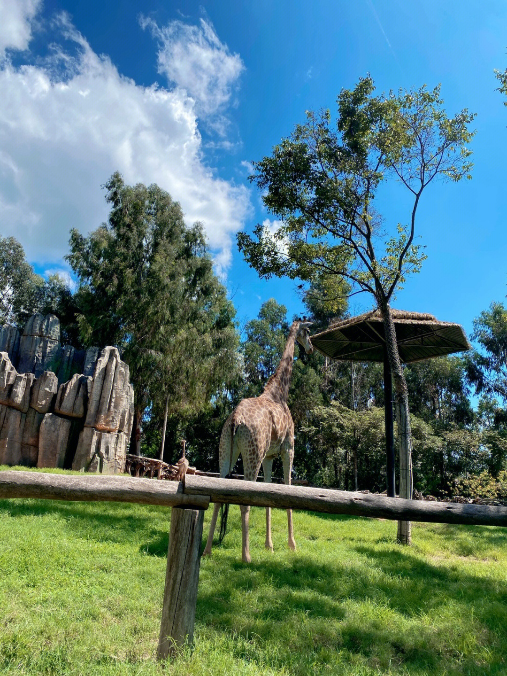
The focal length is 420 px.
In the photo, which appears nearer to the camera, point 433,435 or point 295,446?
point 433,435

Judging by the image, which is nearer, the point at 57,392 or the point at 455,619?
the point at 455,619

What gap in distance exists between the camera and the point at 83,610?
3725 mm

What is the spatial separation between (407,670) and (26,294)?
30.3 meters

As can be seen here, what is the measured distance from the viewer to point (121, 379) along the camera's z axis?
1609 centimetres

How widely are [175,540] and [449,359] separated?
1198 inches

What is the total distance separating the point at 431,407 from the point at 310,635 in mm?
30250

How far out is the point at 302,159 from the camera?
10.1 metres

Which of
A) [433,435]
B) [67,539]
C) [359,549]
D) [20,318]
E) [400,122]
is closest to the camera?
[67,539]

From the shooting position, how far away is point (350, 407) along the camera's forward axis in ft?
96.6

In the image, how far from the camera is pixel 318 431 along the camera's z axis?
24.4 metres

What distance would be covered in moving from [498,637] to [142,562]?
3841 millimetres

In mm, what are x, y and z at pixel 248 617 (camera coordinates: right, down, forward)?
(-45, 2575, 3879)

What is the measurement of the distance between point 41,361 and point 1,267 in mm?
15412

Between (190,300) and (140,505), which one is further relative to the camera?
(190,300)

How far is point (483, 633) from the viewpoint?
379 cm

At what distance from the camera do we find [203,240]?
25375 mm

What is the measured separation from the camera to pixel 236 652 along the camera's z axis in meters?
3.25

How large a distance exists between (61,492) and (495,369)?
1265 inches

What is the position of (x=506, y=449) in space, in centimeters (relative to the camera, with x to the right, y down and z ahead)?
(1255, 552, 2089)

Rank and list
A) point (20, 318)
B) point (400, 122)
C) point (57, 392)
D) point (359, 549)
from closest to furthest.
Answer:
point (359, 549) → point (400, 122) → point (57, 392) → point (20, 318)

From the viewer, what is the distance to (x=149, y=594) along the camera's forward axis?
416cm

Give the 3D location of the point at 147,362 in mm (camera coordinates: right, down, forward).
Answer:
(-5433, 1277, 21594)
